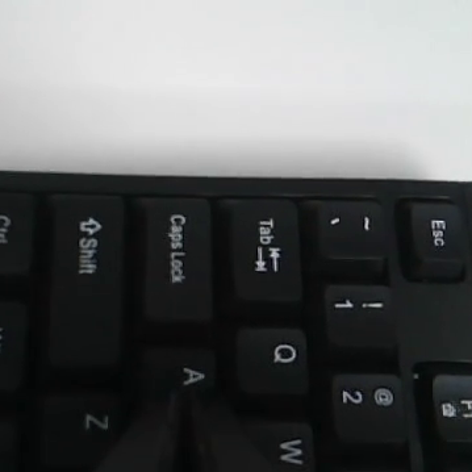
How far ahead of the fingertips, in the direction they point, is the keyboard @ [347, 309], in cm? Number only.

2.4

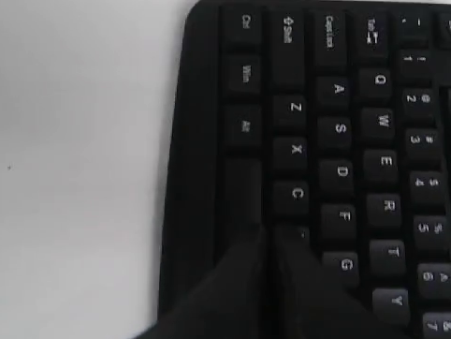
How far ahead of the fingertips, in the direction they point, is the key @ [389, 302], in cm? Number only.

4.6

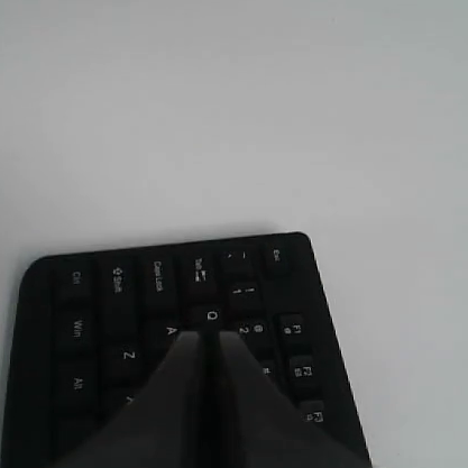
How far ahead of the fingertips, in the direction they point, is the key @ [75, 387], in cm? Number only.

9.4

